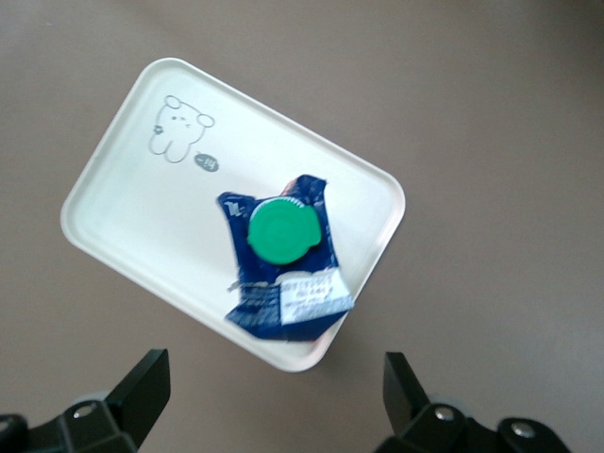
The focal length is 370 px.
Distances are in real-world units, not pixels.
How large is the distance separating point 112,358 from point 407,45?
17.76 inches

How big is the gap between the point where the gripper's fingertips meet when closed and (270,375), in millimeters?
227

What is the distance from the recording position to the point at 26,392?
37.8cm

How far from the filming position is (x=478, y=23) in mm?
383

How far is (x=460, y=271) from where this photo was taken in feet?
1.21

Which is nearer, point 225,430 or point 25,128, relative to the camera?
point 225,430

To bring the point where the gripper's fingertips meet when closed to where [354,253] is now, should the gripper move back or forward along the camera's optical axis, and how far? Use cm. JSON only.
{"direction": "forward", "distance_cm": 20.9}

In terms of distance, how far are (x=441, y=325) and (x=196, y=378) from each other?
25.5 cm

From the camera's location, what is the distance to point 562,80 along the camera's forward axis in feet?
1.24

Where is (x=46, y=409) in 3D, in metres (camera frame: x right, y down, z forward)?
(-0.268, 0.189, 0.377)

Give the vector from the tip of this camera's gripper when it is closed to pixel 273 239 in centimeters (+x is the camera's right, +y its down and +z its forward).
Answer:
(-0.4, -5.4, 1.5)

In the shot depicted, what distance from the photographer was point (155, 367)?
0.14 meters

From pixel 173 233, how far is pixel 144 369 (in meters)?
0.27

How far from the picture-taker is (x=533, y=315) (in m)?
0.36

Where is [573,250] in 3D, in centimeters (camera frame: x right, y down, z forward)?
(27.3, 2.3, 36.7)

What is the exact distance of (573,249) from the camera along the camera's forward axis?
1.204 ft

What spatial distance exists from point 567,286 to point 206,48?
0.45 m

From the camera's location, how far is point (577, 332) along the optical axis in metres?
0.36

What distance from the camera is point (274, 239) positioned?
0.18 meters

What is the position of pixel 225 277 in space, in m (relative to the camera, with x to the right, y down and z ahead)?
(-0.082, 0.052, 0.377)

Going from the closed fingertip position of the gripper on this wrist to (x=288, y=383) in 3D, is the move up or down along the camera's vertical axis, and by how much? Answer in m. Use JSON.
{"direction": "down", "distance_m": 0.098}

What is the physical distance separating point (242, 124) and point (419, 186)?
0.20 m

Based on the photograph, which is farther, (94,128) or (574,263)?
(94,128)

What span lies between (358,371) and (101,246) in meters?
0.30
